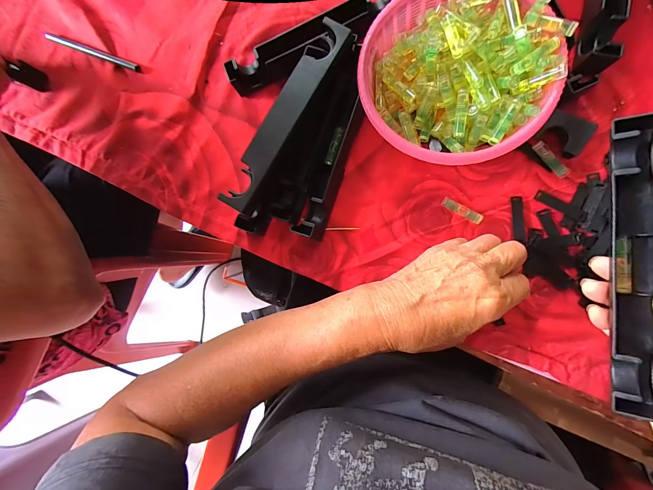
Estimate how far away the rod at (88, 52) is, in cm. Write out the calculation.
Endpoints: (44, 33), (141, 70)
Physical size ≈ 13.0 cm
Apparent size = √((141 − 44)² + (70 − 33)²) = 104 px
Focal length ≈ 300 px
Distance from the camera = focal length × physical size ÷ apparent size = 300 × 13.0 ÷ 104 = 37.5 cm
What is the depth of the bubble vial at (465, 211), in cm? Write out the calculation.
Endpoints: (442, 201), (482, 221)
Physical size ≈ 4.4 cm
Apparent size = √((482 − 442)² + (221 − 201)²) = 45 px
Distance from the camera = focal length × physical size ÷ apparent size = 300 × 4.4 ÷ 45 = 29.3 cm
